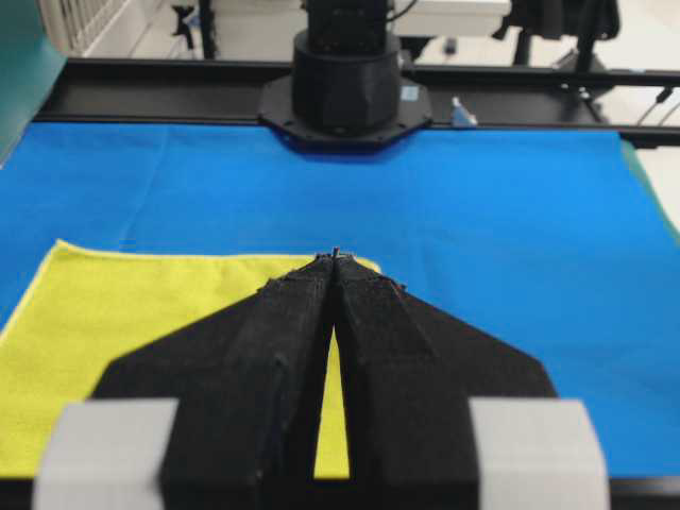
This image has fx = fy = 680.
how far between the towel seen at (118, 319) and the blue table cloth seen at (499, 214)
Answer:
About 23.7 in
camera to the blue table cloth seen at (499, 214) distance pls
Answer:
About 26.7 in
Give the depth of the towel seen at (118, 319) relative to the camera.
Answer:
About 4.5 in
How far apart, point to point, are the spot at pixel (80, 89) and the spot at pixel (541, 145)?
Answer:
About 23.4 in
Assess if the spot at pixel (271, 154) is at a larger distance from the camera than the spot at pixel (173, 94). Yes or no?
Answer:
No
